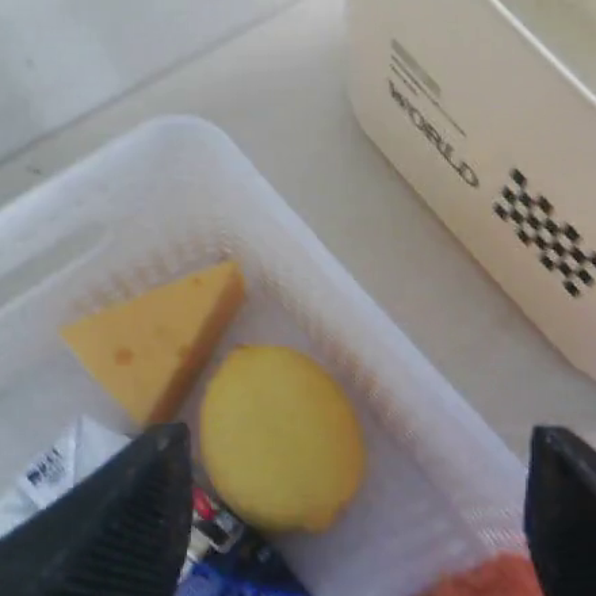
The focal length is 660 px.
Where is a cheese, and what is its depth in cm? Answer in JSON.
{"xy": [149, 346], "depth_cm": 24.4}
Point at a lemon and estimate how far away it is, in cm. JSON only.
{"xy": [282, 435], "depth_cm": 21.8}
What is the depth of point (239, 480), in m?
0.218
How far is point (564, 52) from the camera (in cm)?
34.3
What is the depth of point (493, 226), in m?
0.255
